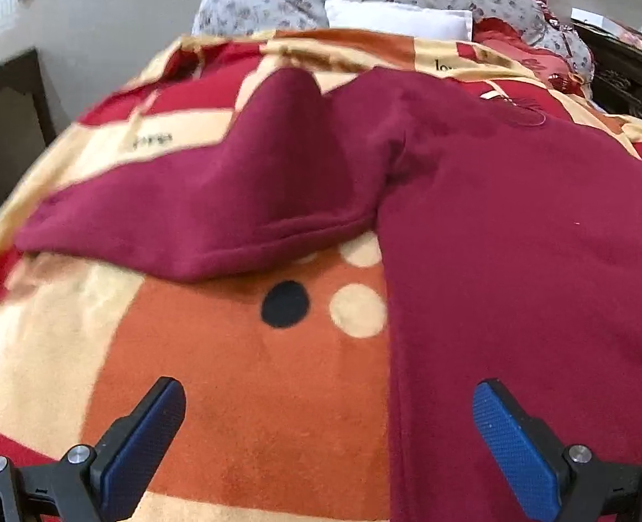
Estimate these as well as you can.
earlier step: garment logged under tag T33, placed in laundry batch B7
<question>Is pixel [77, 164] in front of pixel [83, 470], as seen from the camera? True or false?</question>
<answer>false</answer>
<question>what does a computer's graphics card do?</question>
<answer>it handles the work of drawing images and video for the screen.</answer>
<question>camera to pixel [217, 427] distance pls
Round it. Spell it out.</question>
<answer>thirteen centimetres</answer>
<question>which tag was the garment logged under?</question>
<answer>tag T33</answer>
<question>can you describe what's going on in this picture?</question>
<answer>a dark red long-sleeved garment is laid out on a bed covered with an orange, cream and red patterned blanket. a white pillow and some patterned fabric are at the far end. two black gripper fingers with blue textured pads reach in from the bottom.</answer>
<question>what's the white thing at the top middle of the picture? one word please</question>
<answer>pillow</answer>
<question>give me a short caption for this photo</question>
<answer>maroon top spread on a colorful blanket</answer>
